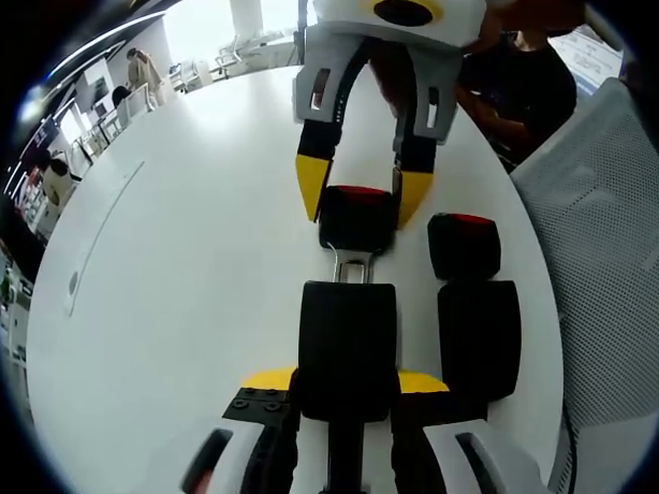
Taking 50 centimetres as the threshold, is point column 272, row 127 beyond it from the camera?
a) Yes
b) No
b)
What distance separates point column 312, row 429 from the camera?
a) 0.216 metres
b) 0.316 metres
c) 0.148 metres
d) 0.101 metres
d)
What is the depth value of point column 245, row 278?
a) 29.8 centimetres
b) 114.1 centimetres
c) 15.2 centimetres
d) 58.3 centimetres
c)
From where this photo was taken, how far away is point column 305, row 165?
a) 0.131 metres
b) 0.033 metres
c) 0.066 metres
a)
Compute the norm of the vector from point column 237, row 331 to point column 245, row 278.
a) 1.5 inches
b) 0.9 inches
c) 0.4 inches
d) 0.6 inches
a)
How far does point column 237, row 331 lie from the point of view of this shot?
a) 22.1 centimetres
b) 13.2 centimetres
b)
